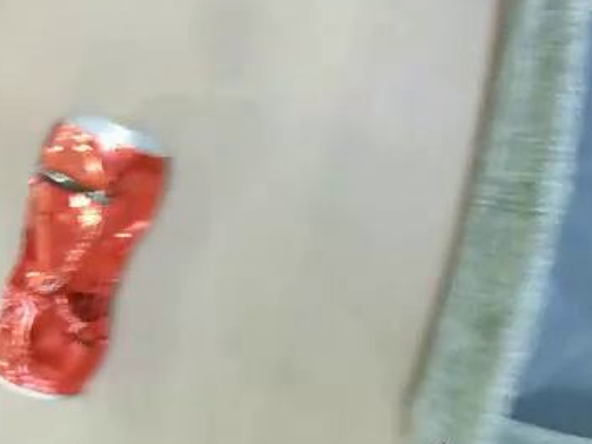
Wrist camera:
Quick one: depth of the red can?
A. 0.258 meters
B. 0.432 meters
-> A
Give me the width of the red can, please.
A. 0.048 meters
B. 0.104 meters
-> A
